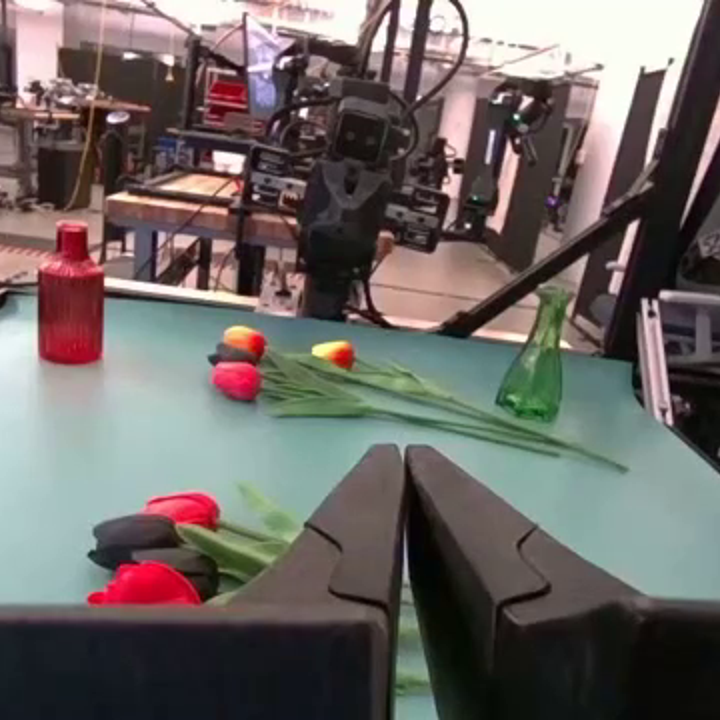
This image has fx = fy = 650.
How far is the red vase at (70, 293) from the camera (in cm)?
55.9
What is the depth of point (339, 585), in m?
0.061
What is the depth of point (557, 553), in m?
0.068
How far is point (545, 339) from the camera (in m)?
0.632
